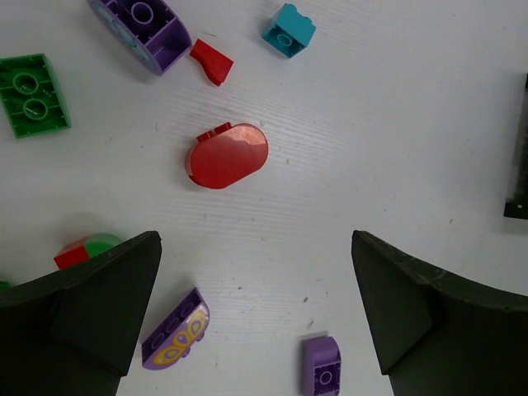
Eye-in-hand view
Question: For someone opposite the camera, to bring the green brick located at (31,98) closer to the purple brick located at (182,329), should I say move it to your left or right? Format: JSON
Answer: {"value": "left"}

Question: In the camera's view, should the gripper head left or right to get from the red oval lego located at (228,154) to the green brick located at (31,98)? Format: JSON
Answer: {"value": "left"}

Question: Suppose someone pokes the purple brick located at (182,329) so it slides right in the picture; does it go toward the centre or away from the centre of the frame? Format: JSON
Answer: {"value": "toward the centre"}

